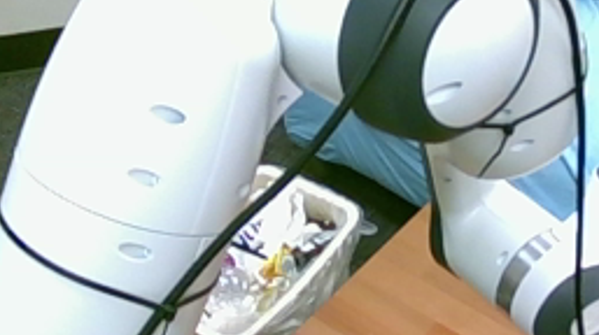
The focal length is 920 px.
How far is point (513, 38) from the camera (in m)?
0.422
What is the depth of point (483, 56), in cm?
41.4
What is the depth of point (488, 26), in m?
0.410
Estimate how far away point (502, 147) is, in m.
0.588
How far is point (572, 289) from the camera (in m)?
0.746
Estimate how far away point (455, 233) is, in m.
0.810
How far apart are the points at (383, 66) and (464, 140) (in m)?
0.197
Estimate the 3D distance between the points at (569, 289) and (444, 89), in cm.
37.0
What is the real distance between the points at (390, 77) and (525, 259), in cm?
38.8
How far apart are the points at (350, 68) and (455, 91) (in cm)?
4.9
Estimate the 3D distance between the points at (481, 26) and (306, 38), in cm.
8.7
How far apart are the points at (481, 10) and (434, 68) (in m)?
0.032
